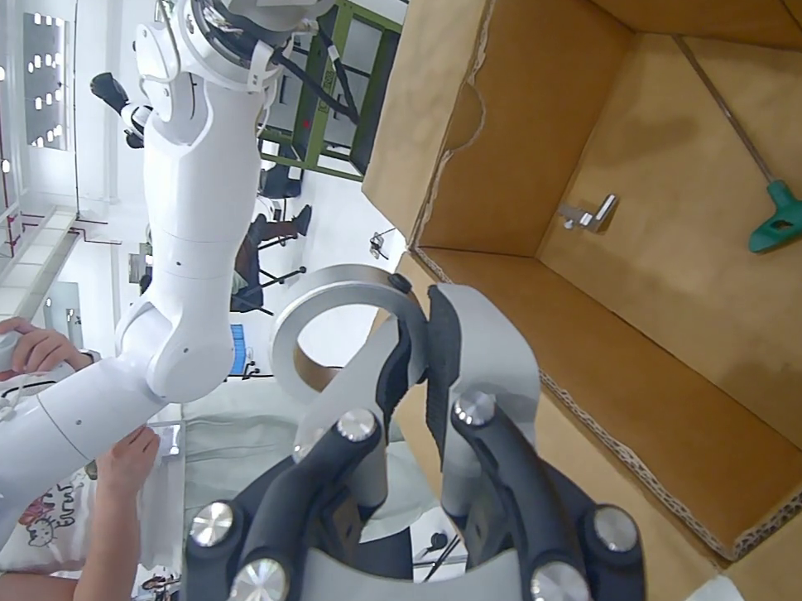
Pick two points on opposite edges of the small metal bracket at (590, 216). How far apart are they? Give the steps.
Physical span ~ 4.3 cm
Edge pixels: (565, 221), (612, 212)
Span in pixels = sqrt((612 - 565)**2 + (221 - 212)**2) = 48 px
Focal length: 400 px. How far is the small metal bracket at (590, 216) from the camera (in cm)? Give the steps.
Depth = focal length * physical span / span in pixels = 400 * 4.3 / 48 = 35.8 cm
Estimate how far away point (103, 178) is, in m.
5.20
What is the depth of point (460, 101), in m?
0.30
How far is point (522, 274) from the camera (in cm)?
37.3
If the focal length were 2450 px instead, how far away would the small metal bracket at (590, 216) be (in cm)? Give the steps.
Depth = focal length * physical span / span in pixels = 2450 * 4.3 / 48 = 219.5 cm
